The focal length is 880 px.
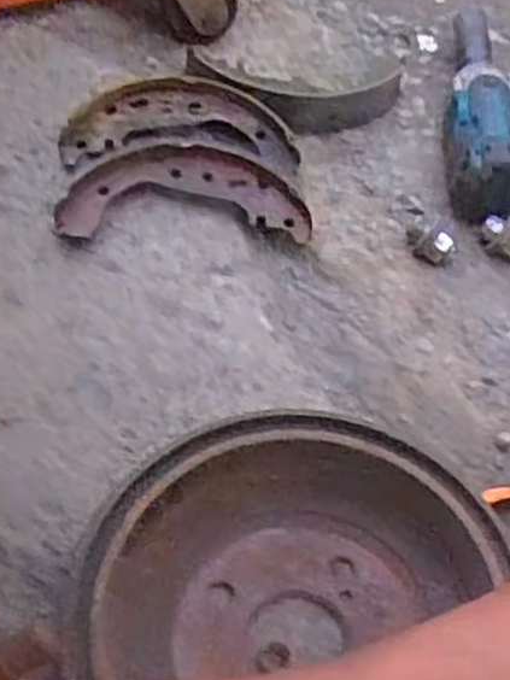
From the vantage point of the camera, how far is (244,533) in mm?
501

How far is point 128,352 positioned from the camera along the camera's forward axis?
58.2cm

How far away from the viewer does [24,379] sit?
0.564m

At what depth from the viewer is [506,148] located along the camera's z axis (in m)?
0.626

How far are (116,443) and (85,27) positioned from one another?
365mm

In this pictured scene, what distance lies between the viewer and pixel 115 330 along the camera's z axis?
592 millimetres

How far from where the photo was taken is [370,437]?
0.496 meters

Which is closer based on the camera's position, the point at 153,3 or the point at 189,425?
the point at 189,425

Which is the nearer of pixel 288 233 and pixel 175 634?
pixel 175 634

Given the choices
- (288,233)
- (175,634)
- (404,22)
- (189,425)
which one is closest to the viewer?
(175,634)

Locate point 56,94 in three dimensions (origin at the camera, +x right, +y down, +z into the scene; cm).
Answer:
(-15.3, -18.8, 70.1)

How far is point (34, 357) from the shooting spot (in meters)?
0.575

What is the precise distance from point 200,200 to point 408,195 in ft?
0.531

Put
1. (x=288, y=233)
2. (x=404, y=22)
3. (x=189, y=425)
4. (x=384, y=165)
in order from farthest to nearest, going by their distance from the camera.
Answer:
(x=404, y=22)
(x=384, y=165)
(x=288, y=233)
(x=189, y=425)

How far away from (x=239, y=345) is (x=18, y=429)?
0.494 feet

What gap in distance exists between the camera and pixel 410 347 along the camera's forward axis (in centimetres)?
60.0

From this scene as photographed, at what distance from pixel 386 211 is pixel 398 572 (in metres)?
0.287

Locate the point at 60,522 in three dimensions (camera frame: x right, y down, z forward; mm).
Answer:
(-114, 108, 512)

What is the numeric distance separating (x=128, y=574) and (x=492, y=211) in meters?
0.368

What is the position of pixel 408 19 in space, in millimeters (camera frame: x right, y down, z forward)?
(133, -274, 778)

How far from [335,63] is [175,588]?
0.465 m

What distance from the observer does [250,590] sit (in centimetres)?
48.7

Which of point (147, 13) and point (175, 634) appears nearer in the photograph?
point (175, 634)
